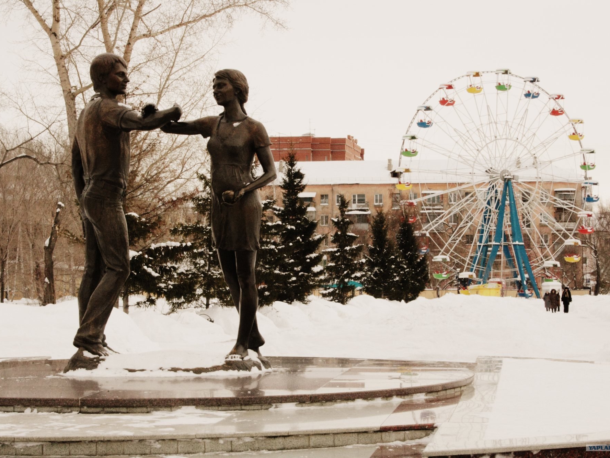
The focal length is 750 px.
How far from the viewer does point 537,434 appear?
4425 millimetres

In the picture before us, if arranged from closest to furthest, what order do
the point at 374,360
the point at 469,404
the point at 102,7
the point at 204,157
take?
the point at 469,404, the point at 374,360, the point at 102,7, the point at 204,157

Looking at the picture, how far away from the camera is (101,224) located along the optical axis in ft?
21.9

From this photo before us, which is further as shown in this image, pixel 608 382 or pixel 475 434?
pixel 608 382

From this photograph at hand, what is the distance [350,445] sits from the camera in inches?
179

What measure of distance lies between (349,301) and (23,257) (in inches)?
713

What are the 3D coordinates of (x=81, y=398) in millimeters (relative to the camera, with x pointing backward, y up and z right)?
(-5156, -1162, -1537)

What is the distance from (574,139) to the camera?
3992 centimetres

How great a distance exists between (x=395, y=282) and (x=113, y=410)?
45720 mm

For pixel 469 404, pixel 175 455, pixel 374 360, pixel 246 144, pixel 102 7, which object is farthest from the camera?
pixel 102 7

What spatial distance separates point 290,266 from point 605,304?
13904mm

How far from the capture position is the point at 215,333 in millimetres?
21627

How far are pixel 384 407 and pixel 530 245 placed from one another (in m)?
61.1

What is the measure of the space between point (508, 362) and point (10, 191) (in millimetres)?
31617

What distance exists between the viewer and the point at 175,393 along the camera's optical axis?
5.44 metres

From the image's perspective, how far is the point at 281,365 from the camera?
26.2 feet

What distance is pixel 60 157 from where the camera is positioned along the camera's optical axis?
31.3 m

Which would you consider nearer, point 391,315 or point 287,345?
point 287,345

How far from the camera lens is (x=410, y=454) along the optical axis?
436 cm

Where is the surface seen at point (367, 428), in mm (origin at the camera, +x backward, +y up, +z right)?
(-4604, -1223, 380)

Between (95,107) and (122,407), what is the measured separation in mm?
2756

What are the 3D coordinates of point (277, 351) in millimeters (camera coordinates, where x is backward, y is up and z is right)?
(-16107, -2626, -581)
